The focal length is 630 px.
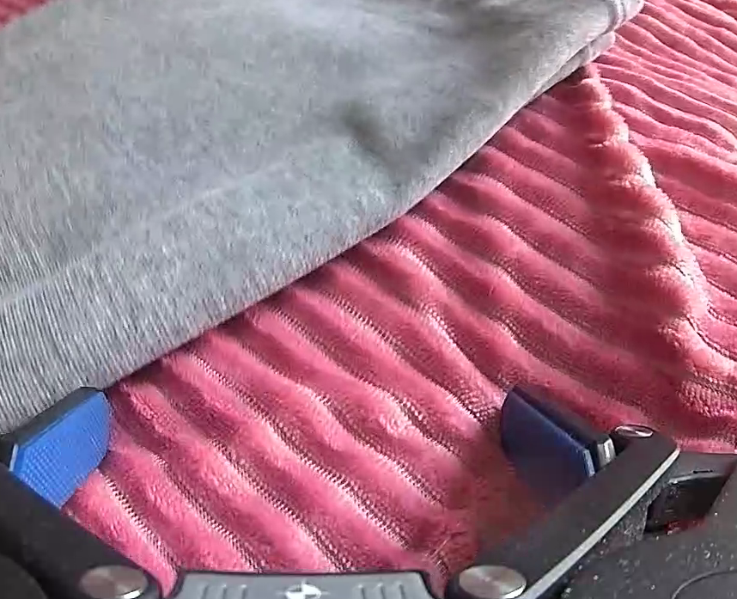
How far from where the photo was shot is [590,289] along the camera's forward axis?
0.575ft

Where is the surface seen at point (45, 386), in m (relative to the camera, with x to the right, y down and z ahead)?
(-0.083, 0.024, 0.154)

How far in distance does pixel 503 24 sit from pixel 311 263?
0.132m

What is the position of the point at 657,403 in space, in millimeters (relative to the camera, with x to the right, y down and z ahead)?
(72, 26, 150)

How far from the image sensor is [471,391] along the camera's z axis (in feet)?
0.525

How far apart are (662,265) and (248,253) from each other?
0.385ft

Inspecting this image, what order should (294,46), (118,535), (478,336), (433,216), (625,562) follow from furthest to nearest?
(294,46), (433,216), (478,336), (118,535), (625,562)

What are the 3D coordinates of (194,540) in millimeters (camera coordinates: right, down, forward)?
(-39, 57, 140)

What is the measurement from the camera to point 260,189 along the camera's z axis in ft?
0.641

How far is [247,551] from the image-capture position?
13.8cm

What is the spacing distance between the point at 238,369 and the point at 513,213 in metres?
0.094

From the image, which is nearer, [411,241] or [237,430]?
[237,430]

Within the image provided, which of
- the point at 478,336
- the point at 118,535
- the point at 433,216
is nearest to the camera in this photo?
the point at 118,535

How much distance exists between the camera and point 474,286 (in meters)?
0.181

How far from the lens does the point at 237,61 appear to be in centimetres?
24.4

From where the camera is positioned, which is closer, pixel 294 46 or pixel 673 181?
pixel 673 181

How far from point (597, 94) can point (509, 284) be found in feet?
0.324

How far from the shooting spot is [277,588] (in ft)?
0.198

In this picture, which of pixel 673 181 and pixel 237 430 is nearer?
pixel 237 430

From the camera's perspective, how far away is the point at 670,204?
18.6cm

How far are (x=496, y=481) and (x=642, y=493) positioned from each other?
6.5 cm

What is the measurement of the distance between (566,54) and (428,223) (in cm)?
8.7

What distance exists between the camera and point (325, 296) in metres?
0.187
